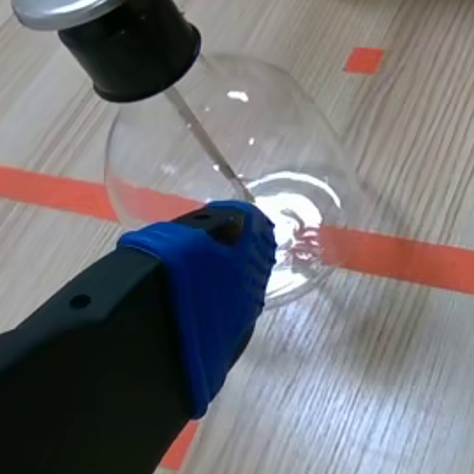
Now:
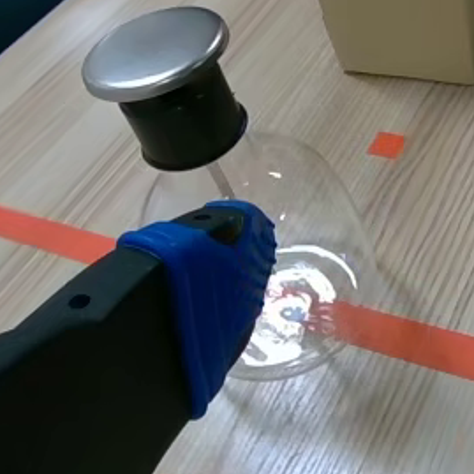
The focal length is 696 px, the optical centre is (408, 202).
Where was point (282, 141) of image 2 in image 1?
[247, 63]
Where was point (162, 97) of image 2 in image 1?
[102, 21]
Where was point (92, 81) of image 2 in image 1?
[23, 11]
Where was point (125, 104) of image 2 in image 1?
[64, 33]
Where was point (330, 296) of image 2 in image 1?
[315, 221]
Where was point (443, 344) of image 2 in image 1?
[434, 259]
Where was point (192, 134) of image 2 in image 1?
[143, 60]
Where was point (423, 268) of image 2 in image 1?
[409, 184]
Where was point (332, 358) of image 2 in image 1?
[322, 283]
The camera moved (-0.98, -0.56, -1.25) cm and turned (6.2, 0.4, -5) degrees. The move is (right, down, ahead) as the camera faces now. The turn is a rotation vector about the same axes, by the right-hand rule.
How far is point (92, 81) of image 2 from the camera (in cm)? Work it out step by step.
In image 1: (23, 11)
Lens distortion: too large to triangulate
Estimated depth ~ 22.0 cm
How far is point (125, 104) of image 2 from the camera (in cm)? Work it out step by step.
In image 1: (64, 33)
Lens distortion: small
Without the rotation = (64, 33) rotated by (-6.2, -0.4, 5) degrees = (78, 82)
Parallax in x = 78 - 125 = -47 px
Pixels from centre = 78 - 408 = -330 px
Depth = (focal length * move right - pixels from centre * move ahead) / parallax = (696 * (-0.98) - (-330) * (-1.25)) / (-47) = (-682.08 - 412.5) / (-47) = -1094.58 / (-47) = 23.3 cm
